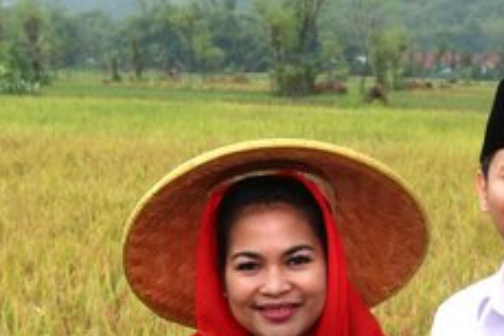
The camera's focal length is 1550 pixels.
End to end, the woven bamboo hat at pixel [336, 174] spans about 0.44m.
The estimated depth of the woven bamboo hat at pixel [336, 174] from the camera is 2.24m.
